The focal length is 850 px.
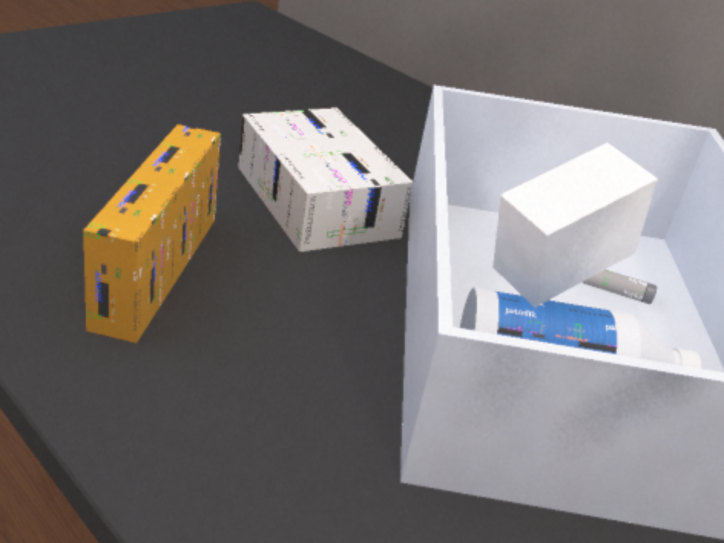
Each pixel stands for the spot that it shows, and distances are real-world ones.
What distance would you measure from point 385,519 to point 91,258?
0.262 m

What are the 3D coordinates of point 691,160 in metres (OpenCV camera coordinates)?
(0.304, -0.104, 0.809)

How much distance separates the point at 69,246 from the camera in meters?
0.694

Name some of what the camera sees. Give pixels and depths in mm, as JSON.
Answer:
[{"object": "marker", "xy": [623, 286], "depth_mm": 747}, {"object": "box", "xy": [149, 233], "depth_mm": 579}]

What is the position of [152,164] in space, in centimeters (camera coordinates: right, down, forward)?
(-16.3, -8.3, 64.8)

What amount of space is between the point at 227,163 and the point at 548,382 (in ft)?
1.563

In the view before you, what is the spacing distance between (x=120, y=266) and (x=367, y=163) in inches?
10.99

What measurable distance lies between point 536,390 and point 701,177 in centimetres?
39.8

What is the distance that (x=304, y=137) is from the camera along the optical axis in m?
0.796

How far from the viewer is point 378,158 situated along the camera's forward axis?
0.781 metres

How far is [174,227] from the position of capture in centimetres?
63.6

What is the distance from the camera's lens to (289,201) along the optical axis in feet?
2.446

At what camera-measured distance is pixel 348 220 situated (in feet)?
2.444

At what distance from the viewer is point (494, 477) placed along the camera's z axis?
0.531m

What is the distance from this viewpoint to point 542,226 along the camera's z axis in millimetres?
548

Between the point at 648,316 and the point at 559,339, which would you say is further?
the point at 648,316
